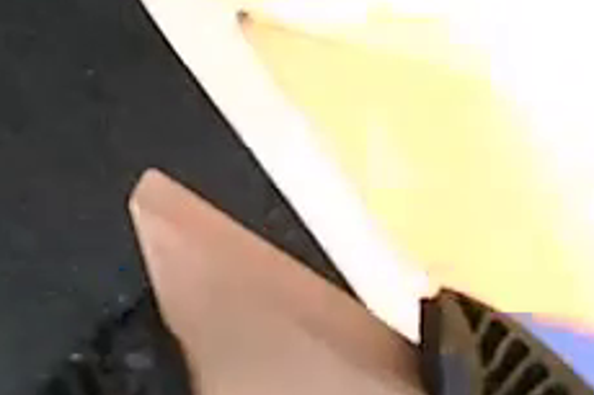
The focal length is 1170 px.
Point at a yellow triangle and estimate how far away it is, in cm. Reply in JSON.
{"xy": [427, 143], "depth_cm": 17.6}
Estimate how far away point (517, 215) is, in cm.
18.1
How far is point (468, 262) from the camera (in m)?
0.185
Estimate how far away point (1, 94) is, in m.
0.182
